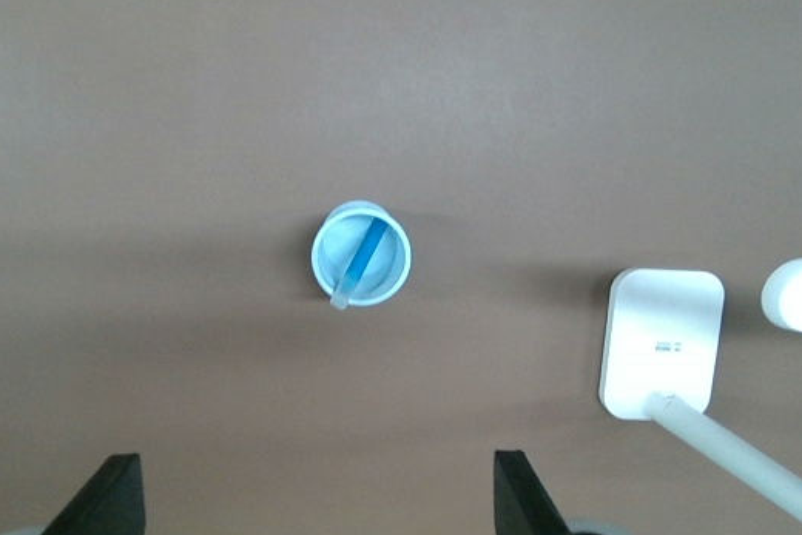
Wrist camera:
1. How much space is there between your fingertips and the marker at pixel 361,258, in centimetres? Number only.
42.1
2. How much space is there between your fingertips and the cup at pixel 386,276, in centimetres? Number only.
43.3
